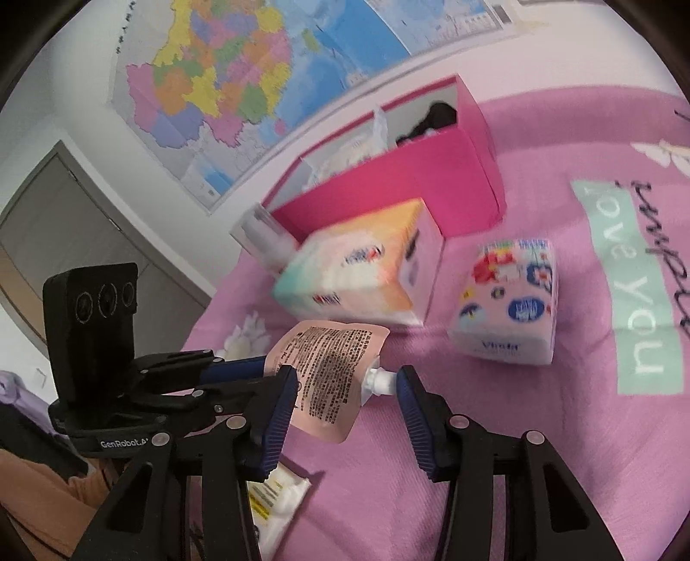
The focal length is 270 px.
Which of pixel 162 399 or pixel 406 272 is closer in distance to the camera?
pixel 162 399

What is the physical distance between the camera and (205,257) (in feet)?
3.682

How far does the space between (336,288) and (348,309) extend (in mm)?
23

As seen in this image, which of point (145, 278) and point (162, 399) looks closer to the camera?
point (162, 399)

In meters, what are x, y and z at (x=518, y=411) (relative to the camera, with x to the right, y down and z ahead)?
(0.086, 0.055, 0.105)

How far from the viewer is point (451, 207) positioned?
0.187 m

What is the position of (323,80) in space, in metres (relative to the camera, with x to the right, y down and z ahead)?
(-0.037, -0.338, 0.300)

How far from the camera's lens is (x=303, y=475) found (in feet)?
0.508

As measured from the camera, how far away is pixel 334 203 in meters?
0.227

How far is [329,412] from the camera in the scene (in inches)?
5.19

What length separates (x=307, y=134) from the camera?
40.4 centimetres

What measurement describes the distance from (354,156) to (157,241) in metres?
1.450

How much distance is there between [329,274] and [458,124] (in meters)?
0.136

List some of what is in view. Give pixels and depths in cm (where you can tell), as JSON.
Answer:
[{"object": "white cap", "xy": [380, 381], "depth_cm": 13.0}, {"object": "small flowered tissue pack", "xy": [512, 297], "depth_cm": 11.0}, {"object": "coloured map", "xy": [242, 82]}]

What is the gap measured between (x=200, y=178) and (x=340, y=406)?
0.775 meters

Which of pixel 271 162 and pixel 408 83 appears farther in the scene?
pixel 271 162

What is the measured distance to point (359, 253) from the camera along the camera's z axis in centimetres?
17.7

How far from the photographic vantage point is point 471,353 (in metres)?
0.127
